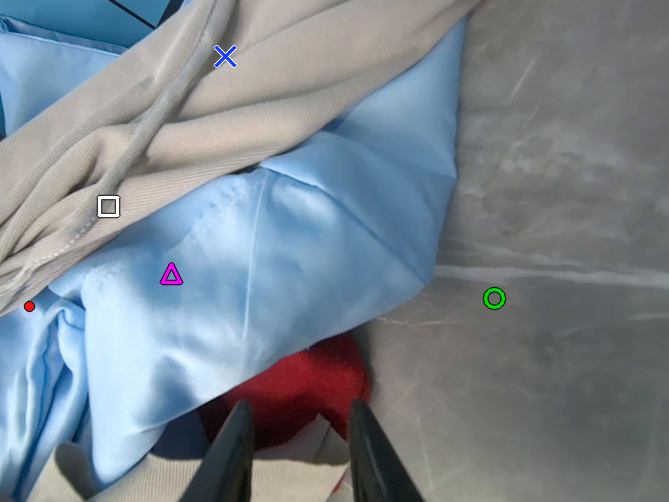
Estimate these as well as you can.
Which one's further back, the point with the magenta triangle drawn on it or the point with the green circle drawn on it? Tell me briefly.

That would be the point with the green circle drawn on it.

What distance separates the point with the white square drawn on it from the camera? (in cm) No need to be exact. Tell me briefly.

It's roughly 11 cm from the lens.

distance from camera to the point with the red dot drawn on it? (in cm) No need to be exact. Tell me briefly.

The camera is 13 cm from the point with the red dot drawn on it.

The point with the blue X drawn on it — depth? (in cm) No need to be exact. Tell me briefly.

12 cm or so.

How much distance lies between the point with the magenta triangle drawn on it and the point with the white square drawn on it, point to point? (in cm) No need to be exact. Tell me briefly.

About 4 cm.

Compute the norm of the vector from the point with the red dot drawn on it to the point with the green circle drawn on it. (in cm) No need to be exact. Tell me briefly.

They're about 19 cm apart.

